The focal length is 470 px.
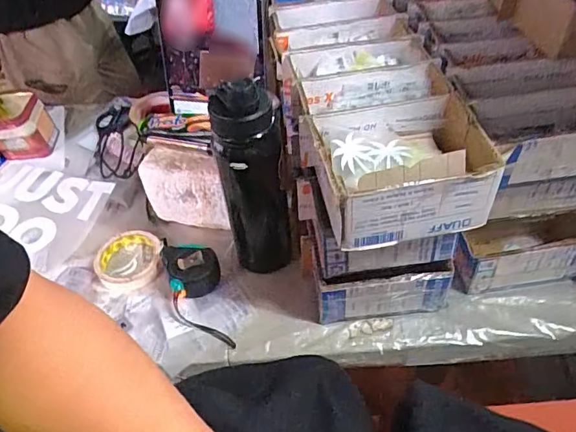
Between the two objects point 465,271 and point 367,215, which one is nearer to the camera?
point 367,215

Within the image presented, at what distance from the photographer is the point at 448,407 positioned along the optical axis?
13.17 inches

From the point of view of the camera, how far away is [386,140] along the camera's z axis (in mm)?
529

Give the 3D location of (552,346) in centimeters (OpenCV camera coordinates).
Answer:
(31.7, 15.6, 56.7)

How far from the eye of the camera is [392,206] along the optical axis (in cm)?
43.3

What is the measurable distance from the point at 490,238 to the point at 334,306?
0.825 ft

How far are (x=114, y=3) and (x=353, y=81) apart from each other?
75.95 inches

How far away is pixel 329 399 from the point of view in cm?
36.9

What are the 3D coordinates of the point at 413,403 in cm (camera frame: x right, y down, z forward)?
(9.2, 13.8, 34.9)

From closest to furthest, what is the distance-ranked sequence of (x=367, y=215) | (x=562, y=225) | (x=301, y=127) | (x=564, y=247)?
(x=367, y=215) < (x=301, y=127) < (x=564, y=247) < (x=562, y=225)

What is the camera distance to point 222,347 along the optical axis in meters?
0.571

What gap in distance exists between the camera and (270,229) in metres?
0.674

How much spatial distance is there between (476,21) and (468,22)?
0.015 metres

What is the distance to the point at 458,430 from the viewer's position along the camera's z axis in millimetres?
324

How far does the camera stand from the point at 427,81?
1.813 ft

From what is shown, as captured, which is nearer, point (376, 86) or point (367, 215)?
point (367, 215)

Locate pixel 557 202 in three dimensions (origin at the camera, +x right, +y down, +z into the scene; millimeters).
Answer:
(323, -17, 568)

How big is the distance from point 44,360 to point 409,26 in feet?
2.020

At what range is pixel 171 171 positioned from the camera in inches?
25.63

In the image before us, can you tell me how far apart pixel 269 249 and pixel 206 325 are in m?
0.154

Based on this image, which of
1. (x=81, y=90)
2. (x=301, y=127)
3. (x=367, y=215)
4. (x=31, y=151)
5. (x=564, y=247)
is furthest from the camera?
(x=81, y=90)

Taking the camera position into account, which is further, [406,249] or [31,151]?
[31,151]

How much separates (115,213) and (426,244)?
0.487m
